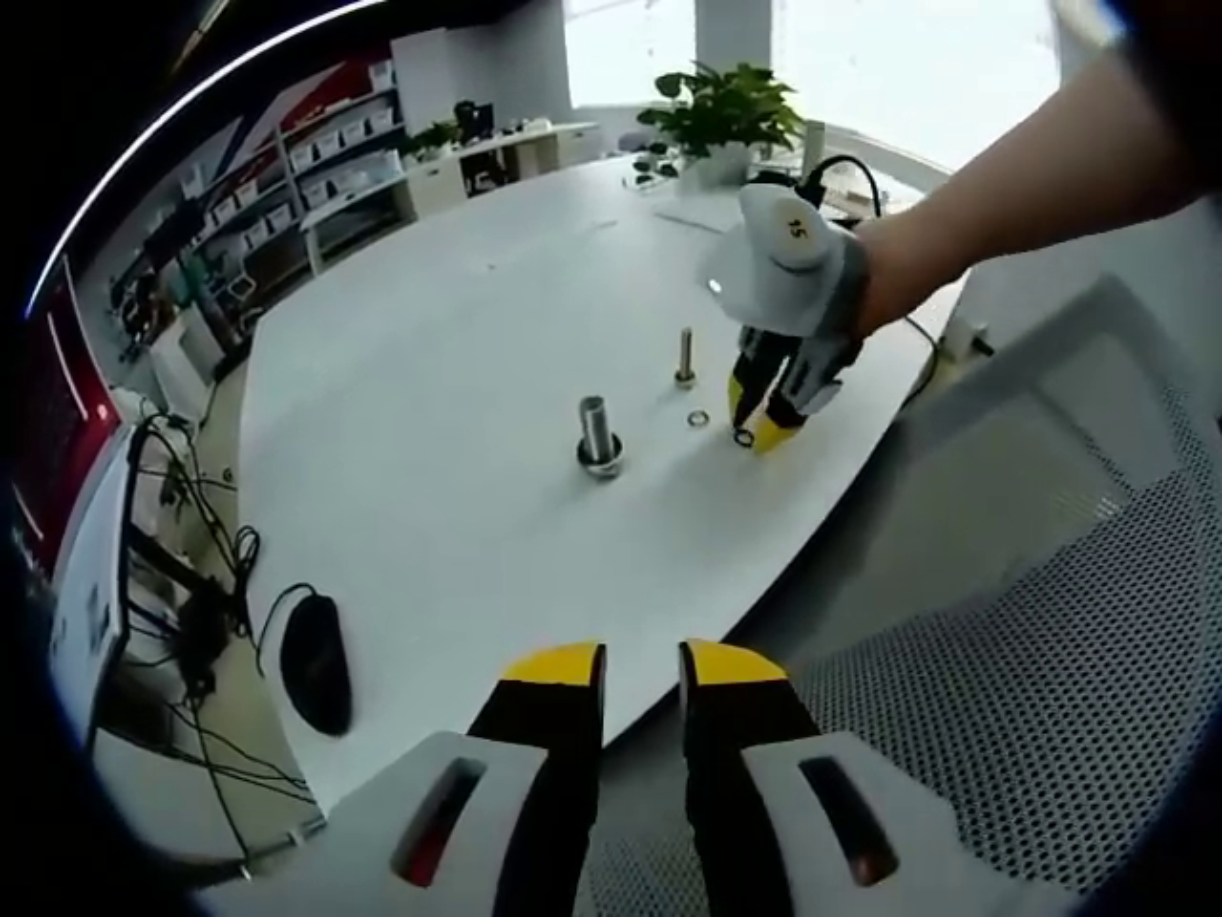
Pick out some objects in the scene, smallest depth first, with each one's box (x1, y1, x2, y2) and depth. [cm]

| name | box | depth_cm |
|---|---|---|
| large silver metal bolt | [577, 395, 622, 478] | 29.1 |
| large silver metal bolt | [674, 327, 697, 390] | 36.3 |

